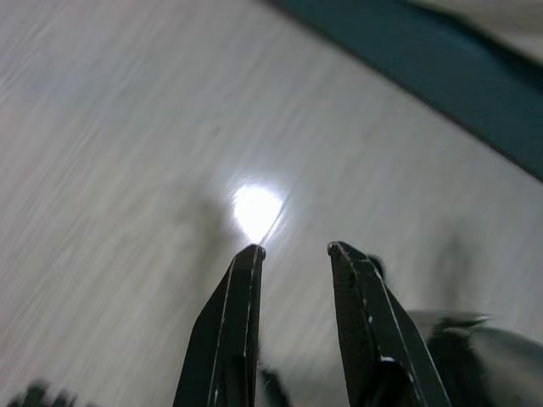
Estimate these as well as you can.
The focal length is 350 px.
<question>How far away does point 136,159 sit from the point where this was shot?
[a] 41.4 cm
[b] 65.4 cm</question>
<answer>b</answer>
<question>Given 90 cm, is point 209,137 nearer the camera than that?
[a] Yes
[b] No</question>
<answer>a</answer>
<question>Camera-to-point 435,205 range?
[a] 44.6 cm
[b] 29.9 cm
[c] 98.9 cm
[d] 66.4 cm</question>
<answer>d</answer>
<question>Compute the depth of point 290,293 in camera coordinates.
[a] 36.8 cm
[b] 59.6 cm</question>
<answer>b</answer>
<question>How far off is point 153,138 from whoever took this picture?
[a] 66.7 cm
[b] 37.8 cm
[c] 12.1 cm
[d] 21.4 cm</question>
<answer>a</answer>
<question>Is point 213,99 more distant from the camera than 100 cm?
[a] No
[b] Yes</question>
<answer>a</answer>
